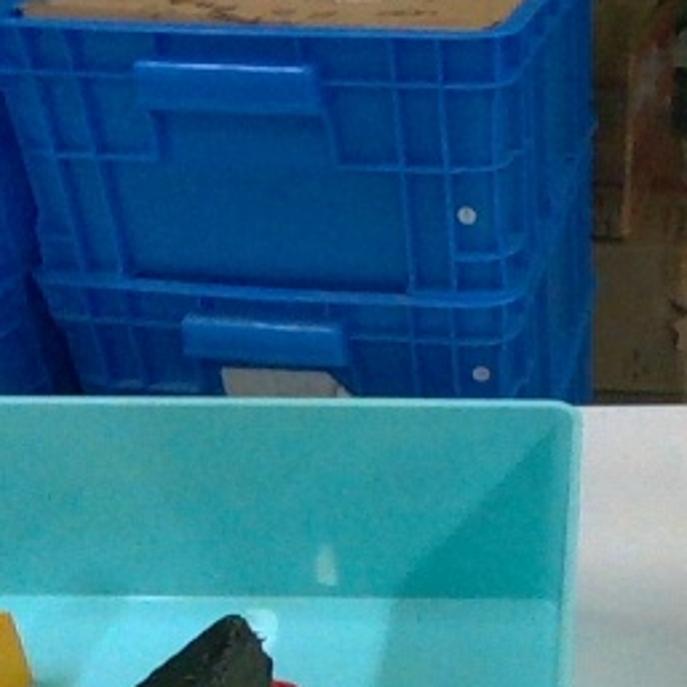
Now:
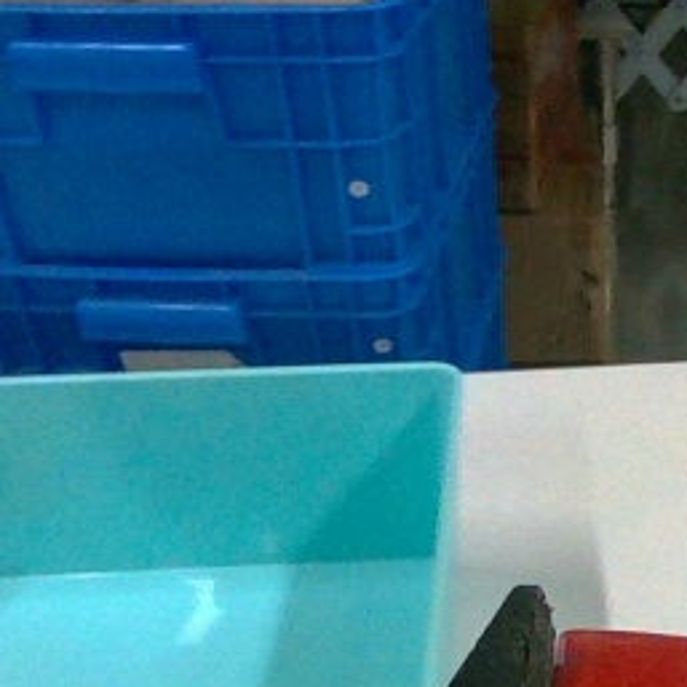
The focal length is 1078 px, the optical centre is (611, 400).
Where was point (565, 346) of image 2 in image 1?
[650, 377]
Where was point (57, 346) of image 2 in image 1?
[160, 360]
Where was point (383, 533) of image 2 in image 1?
[492, 571]
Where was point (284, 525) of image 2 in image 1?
[389, 557]
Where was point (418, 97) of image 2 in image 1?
[529, 125]
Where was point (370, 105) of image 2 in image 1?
[483, 132]
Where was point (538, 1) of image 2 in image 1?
[640, 30]
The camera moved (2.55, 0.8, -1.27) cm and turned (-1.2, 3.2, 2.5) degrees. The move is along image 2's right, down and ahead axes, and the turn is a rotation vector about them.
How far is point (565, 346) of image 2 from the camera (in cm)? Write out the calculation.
In image 1: (650, 377)
Lens distortion: small
Corrected for the turn = (650, 377) rotated by (1.2, -3.2, -2.5) degrees = (588, 354)
Disparity in x = 588 - 565 = 23 px
Pixels from centre = 588 - 611 = -23 px
Depth = (focal length * move right - pixels from centre * move ahead) / disparity = (1078 * 2.55 - (-23) * (-1.27)) / 23 = (2748.9 - 29.21) / 23 = 2719.69 / 23 = 118.2 cm
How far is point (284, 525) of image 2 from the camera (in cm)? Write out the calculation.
In image 1: (389, 557)
Lens distortion: small
Corrected for the turn = (389, 557) rotated by (1.2, -3.2, -2.5) degrees = (333, 547)
Disparity in x = 333 - 284 = 49 px
Pixels from centre = 333 - 611 = -278 px
Depth = (focal length * move right - pixels from centre * move ahead) / disparity = (1078 * 2.55 - (-278) * (-1.27)) / 49 = (2748.9 - 353.06) / 49 = 2395.84 / 49 = 48.9 cm
